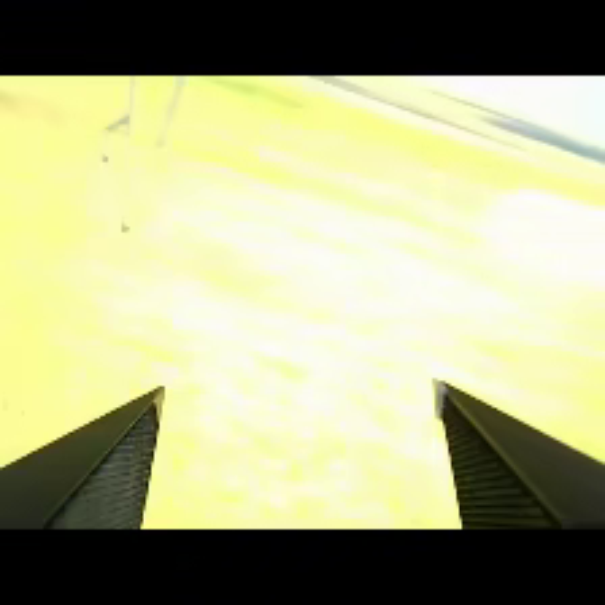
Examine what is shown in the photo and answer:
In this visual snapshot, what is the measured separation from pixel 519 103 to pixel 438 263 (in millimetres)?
114

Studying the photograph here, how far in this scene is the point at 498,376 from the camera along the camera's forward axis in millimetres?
358

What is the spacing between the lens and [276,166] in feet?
1.271

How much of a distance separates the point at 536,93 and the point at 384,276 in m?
0.152

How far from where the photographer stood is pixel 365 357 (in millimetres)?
345

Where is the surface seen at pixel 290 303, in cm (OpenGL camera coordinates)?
(0.4, 0.5, -34.9)

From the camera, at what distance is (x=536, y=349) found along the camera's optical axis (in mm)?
366

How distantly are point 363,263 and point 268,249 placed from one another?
5.5 centimetres

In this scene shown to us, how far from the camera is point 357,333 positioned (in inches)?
13.80

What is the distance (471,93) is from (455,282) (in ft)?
0.400

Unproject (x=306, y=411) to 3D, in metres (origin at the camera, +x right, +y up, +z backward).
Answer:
(0.012, -0.050, -0.324)

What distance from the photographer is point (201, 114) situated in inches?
15.73

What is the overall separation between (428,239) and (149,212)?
162 millimetres

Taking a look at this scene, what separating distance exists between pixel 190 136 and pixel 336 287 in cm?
13.0

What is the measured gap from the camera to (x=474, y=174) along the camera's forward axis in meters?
0.393

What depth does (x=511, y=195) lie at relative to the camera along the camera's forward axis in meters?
0.390

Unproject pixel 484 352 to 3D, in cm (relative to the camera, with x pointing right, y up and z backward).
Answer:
(11.3, -2.3, -36.3)

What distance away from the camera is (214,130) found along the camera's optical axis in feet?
1.295
